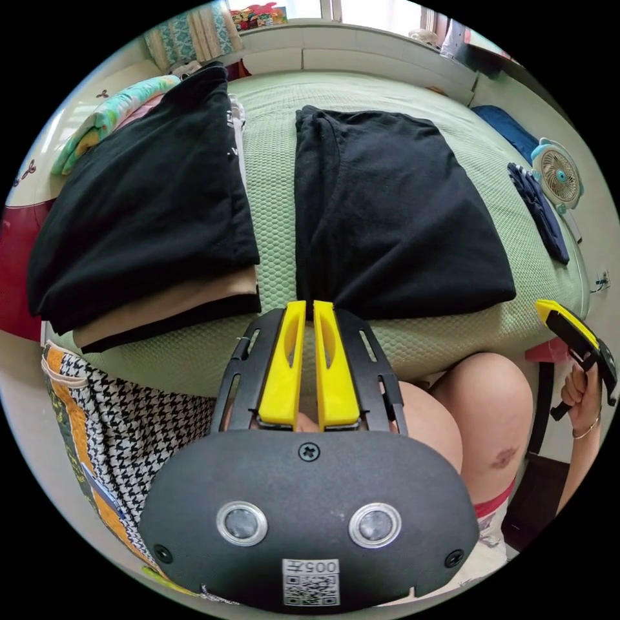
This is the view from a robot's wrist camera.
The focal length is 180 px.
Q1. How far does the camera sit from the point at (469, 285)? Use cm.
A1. about 18.7 centimeters

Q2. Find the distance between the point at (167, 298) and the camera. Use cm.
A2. about 16.0 centimeters

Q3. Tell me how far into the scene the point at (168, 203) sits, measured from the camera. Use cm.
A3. about 13.1 centimeters

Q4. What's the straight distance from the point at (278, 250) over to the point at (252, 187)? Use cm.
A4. about 12.7 centimeters

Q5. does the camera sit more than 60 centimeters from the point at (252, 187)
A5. nope

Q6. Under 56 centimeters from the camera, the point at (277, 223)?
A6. yep

